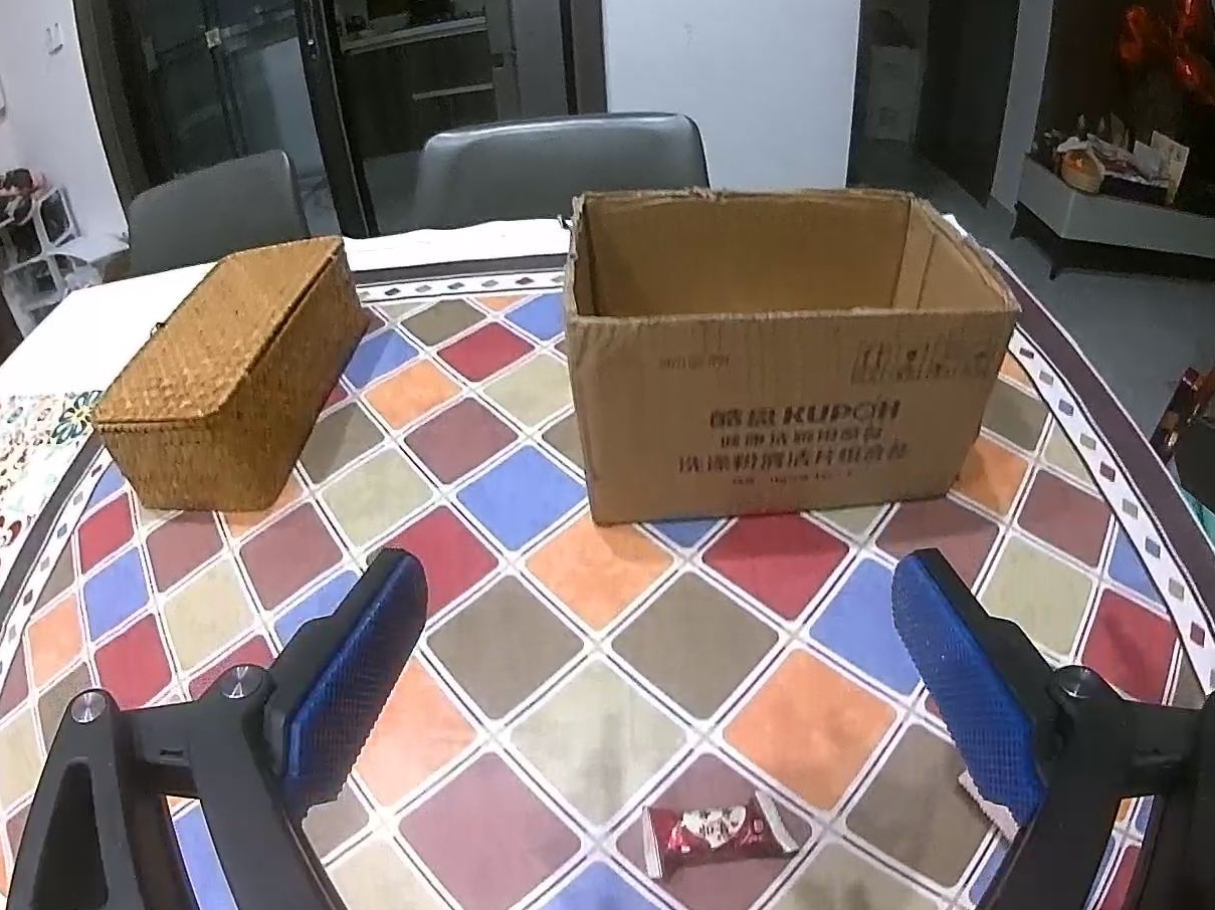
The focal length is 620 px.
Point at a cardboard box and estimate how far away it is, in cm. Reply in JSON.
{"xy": [783, 366], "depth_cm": 28.6}
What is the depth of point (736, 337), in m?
0.275
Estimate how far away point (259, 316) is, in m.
0.401
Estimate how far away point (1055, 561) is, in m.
0.322
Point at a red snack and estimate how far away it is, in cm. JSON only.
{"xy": [718, 830], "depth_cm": 21.0}
